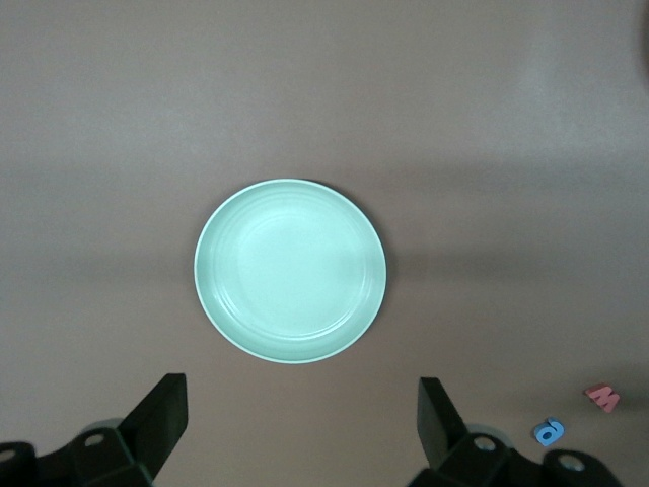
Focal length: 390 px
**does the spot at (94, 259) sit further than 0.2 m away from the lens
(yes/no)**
Yes

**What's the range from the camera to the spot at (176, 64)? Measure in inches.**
Roughly 15 in.

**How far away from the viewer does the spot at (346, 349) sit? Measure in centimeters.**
About 45 cm.

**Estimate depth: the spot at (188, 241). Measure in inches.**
Looks like 17 in.

